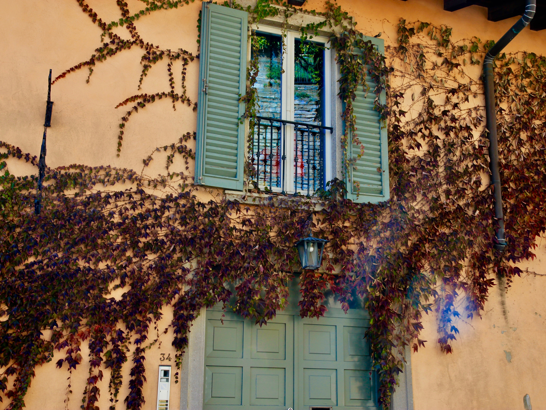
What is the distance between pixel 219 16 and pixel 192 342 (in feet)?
10.0

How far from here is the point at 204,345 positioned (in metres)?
4.68

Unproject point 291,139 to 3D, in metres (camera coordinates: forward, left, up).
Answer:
(5.59, -0.18, 0.65)

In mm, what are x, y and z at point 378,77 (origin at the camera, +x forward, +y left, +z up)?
(5805, -1086, 1313)

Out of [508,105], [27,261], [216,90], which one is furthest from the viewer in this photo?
[508,105]

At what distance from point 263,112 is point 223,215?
1271 mm

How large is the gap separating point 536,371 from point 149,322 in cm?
377

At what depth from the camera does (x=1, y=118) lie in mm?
4676

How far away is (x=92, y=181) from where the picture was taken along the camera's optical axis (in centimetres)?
471

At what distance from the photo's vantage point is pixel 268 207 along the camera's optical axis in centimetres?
516

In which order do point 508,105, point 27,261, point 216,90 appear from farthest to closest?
point 508,105, point 216,90, point 27,261

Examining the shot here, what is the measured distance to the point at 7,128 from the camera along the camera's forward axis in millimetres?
4667

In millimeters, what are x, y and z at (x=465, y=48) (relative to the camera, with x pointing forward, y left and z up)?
(6220, -2131, 1729)

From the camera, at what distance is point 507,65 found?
250 inches

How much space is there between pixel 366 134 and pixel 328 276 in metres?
1.51

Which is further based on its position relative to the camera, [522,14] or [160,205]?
[522,14]

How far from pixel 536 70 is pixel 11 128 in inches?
217

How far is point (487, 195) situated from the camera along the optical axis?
19.1 feet

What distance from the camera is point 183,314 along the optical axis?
461cm

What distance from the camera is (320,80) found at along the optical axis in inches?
234

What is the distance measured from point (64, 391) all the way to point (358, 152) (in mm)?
3366

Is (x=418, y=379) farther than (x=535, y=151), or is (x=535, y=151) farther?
(x=535, y=151)
